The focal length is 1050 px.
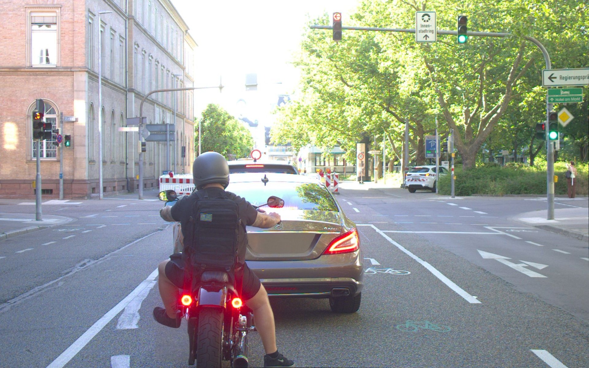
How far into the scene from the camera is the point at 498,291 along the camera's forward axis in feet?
42.6

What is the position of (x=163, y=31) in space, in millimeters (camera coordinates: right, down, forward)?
(-8706, -10041, 71203)

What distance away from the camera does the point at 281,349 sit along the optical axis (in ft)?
28.7

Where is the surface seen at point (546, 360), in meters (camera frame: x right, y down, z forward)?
(2.03, 1.43, 8.40)

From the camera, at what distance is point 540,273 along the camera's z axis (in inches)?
609

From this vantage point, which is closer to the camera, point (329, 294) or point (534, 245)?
point (329, 294)

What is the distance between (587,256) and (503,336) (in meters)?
9.82

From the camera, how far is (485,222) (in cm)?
2931

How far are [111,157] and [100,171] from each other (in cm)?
142

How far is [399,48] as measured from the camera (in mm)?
58224

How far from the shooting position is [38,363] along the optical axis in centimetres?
833

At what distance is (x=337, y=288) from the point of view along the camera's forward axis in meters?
9.63

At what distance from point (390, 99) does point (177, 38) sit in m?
18.2

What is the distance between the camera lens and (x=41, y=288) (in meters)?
13.7

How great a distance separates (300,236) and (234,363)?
96.2 inches

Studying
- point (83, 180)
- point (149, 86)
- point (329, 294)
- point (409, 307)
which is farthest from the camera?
point (149, 86)

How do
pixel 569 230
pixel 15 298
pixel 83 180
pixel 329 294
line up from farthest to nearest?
1. pixel 83 180
2. pixel 569 230
3. pixel 15 298
4. pixel 329 294

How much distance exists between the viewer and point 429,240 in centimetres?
2188

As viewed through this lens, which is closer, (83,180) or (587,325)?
(587,325)

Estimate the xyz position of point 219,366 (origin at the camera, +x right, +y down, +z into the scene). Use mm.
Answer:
(-479, 1211, 6899)

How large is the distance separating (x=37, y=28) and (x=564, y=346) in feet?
140

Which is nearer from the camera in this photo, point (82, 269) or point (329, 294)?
point (329, 294)

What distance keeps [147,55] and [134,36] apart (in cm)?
328
